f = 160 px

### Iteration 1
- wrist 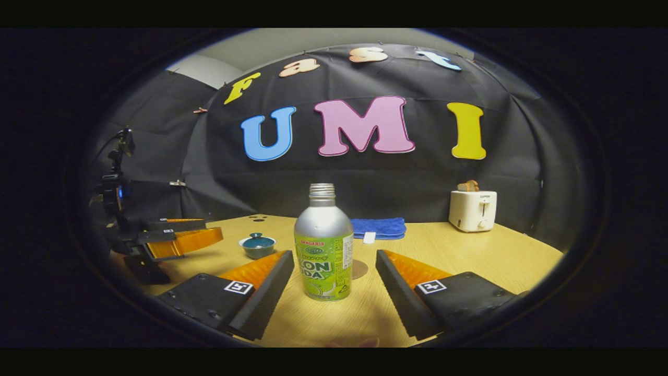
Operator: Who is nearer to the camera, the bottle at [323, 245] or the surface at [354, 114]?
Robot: The bottle at [323, 245].
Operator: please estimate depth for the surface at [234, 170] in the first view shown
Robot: Roughly 687 mm.
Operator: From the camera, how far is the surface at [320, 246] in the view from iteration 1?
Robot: Roughly 179 mm.

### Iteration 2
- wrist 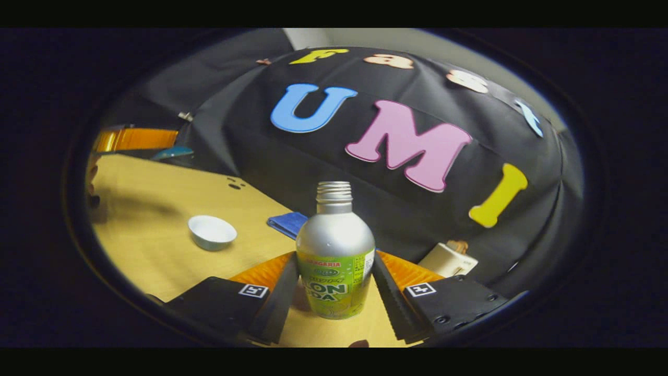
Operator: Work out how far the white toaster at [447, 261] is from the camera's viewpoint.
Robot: Roughly 392 mm.
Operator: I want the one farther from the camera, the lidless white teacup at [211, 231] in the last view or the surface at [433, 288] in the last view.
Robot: The lidless white teacup at [211, 231] in the last view.

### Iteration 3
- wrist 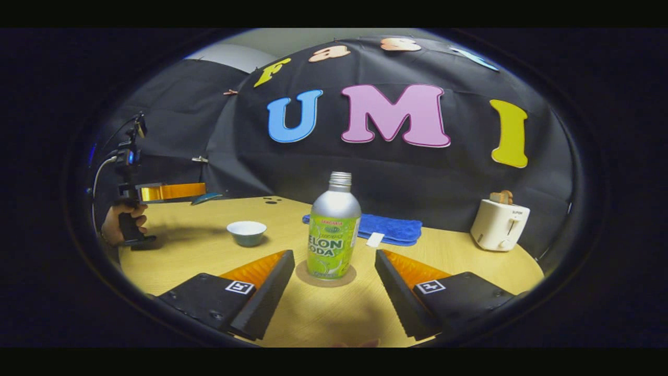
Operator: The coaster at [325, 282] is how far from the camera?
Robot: Roughly 200 mm.
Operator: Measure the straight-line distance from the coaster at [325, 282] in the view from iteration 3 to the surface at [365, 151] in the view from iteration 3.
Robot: Roughly 464 mm.
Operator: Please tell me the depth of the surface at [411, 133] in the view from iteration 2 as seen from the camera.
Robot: Roughly 429 mm.
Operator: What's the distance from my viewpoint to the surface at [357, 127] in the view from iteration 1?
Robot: Roughly 552 mm.
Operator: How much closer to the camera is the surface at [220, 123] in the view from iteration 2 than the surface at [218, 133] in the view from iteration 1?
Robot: 157 mm.
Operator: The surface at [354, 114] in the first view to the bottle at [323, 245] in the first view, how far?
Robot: Roughly 581 mm.
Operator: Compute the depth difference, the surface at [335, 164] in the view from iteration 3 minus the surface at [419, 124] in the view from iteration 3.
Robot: Roughly 187 mm.
